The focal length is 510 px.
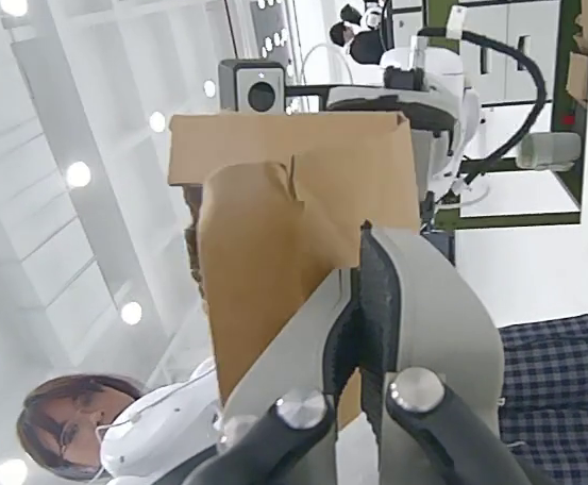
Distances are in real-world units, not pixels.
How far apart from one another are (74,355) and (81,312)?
0.41 meters

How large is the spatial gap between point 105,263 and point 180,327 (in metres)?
1.12

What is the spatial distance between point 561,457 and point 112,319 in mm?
5219

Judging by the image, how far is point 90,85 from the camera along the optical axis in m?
5.23

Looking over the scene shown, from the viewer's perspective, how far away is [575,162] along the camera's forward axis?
40.85 inches

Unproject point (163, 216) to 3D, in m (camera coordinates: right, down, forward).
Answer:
(-1.509, -0.287, 6.155)

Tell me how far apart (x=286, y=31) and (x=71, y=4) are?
3045 mm

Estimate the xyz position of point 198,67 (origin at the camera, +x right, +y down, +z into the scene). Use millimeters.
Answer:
(-1266, -2290, 7013)

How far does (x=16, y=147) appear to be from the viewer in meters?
4.74

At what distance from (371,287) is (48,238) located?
5.25 metres

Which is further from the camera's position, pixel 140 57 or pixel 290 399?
pixel 140 57

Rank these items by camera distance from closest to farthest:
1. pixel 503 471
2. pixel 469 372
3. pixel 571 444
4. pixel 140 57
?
pixel 503 471, pixel 469 372, pixel 571 444, pixel 140 57

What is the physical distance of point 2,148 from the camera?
4.62m

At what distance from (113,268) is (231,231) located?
581.0 centimetres

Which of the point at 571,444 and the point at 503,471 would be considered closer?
the point at 503,471

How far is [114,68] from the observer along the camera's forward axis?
560.0 cm

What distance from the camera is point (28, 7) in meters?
4.95

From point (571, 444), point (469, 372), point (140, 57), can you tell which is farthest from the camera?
point (140, 57)

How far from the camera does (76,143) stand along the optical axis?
17.161 feet

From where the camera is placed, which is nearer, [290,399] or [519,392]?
[290,399]

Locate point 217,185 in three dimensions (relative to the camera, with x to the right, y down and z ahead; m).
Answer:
(-0.020, -0.015, 0.138)

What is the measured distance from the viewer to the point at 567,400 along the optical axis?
72.0cm

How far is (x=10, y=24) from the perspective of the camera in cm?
503.2
